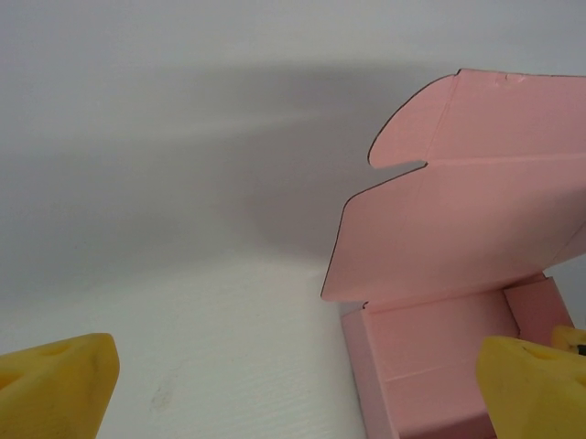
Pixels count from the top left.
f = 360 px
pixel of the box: (458,229)
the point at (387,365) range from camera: 248 mm
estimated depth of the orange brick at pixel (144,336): no orange brick visible
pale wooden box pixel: no pale wooden box visible
